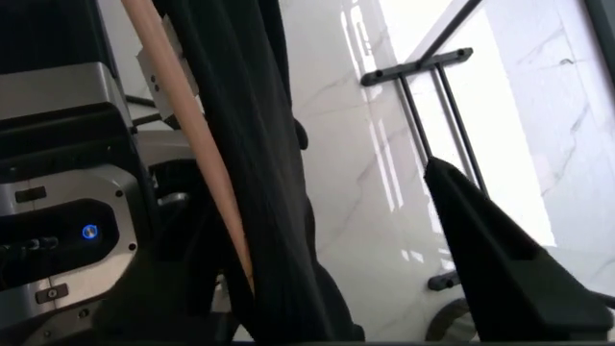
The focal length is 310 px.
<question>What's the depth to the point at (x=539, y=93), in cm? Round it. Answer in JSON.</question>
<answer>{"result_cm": 105}</answer>
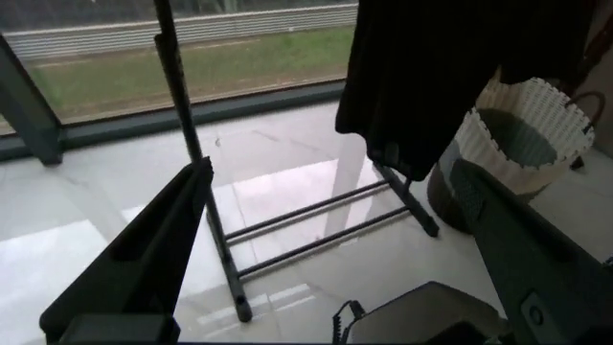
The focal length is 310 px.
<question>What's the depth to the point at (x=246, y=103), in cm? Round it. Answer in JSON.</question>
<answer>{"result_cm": 136}</answer>
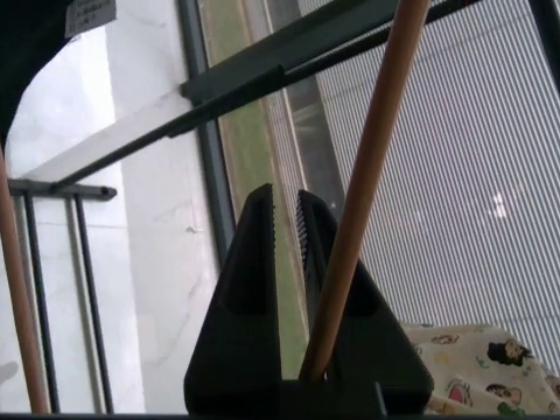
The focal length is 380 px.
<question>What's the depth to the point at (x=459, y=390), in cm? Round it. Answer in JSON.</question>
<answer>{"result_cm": 60}</answer>
